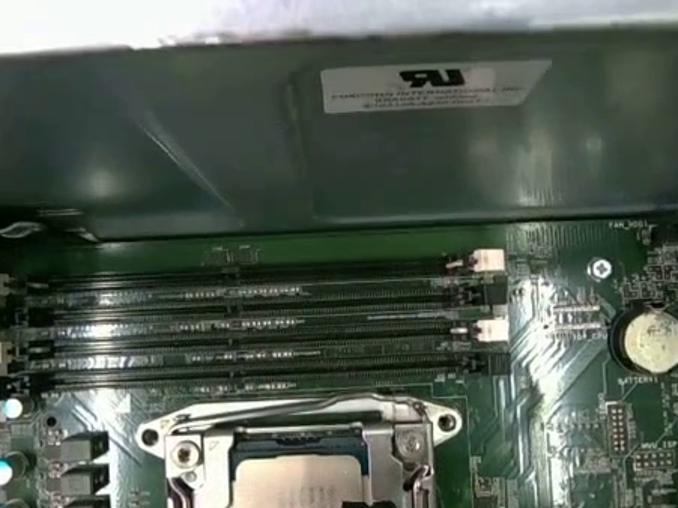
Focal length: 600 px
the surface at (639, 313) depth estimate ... 18.5 cm
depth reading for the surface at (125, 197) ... 15.0 cm
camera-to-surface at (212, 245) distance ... 19.1 cm
